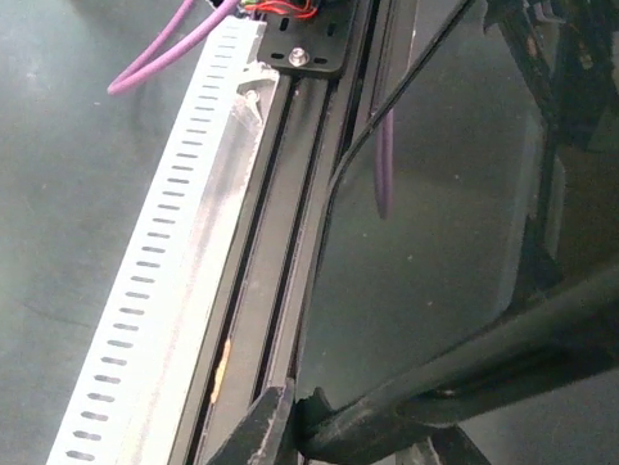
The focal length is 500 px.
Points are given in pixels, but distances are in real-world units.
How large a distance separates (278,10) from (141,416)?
1.071 ft

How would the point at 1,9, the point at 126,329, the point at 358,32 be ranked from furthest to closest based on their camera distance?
the point at 1,9 > the point at 358,32 > the point at 126,329

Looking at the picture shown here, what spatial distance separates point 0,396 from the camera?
1.031 feet

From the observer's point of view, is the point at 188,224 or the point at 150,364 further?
the point at 188,224

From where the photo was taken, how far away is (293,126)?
38.5cm

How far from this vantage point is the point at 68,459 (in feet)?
0.97

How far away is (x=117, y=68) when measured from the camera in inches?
16.74

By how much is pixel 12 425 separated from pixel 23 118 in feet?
0.78

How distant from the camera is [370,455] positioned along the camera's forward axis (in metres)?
0.08

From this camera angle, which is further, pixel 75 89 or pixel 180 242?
pixel 75 89

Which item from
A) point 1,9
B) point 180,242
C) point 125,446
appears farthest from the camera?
point 1,9

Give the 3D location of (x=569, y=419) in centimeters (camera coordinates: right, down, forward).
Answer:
(15.0, 10.8, 28.0)

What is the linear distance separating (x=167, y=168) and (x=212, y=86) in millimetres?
81

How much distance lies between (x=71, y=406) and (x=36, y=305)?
7.5 centimetres

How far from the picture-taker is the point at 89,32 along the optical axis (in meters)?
0.45

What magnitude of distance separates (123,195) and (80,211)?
0.106 ft

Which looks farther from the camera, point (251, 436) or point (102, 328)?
point (102, 328)

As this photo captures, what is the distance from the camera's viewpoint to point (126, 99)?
409 millimetres

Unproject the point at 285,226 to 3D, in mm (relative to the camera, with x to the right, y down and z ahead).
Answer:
(-16, -4, 349)

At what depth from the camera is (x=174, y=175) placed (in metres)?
0.37

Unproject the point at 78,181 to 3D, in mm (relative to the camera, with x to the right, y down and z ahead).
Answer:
(-170, -37, 379)

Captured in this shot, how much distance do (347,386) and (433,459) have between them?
0.075 ft

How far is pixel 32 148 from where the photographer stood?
0.40 metres
